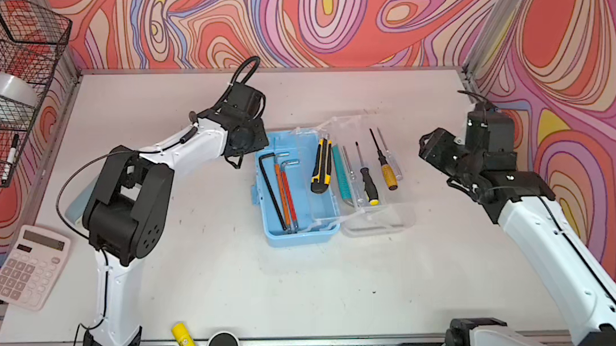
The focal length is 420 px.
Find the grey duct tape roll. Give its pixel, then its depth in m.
(9, 85), 0.755 m
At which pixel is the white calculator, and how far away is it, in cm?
(32, 258), 85.8 cm
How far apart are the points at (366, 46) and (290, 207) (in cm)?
55.2
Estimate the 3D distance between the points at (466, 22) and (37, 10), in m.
1.08
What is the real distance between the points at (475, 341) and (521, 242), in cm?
20.9
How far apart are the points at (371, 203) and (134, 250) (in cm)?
49.1
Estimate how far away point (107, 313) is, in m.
0.60
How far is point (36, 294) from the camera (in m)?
0.82
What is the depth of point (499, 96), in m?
1.16
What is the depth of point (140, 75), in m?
1.26
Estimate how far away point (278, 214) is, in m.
0.94
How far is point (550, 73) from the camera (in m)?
0.94
